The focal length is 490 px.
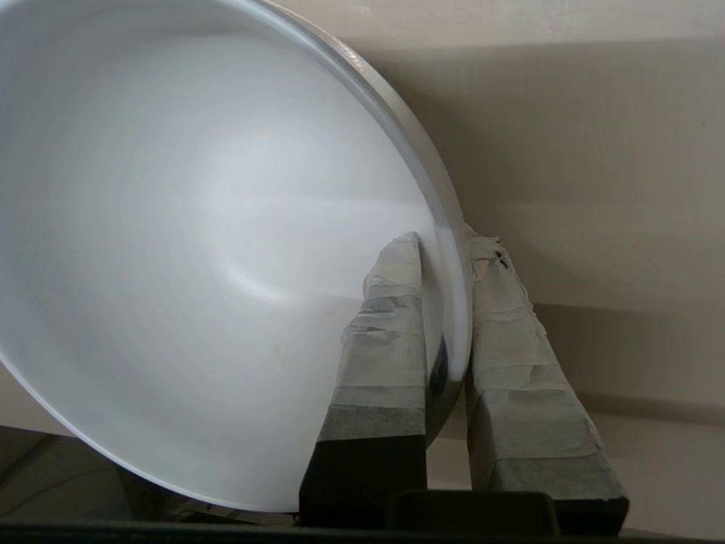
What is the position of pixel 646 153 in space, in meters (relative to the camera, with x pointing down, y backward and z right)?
(-0.030, -0.118, 0.073)

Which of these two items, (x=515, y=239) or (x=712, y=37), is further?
(x=515, y=239)

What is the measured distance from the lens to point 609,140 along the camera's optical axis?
0.12 meters

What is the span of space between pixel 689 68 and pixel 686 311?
6.6 cm

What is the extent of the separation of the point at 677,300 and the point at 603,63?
2.72 inches

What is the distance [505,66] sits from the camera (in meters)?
0.12

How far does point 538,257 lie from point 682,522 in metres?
0.12

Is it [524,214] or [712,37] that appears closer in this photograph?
[712,37]

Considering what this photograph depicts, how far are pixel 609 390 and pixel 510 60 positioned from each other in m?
0.10

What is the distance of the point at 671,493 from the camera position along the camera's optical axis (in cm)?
15.9

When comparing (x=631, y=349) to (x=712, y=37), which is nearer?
(x=712, y=37)

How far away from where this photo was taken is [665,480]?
0.516ft

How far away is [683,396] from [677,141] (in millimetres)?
80

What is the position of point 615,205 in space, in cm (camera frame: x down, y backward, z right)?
(-1.8, -12.5, 6.8)

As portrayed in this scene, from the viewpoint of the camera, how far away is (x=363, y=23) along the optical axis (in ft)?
0.41

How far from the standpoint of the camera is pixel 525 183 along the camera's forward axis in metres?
0.13

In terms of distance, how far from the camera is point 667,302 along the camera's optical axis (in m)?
0.13

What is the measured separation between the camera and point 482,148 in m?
0.13

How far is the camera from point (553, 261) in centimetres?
13.7

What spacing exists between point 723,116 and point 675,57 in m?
0.02

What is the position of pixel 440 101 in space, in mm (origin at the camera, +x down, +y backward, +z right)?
(-45, -128, 21)
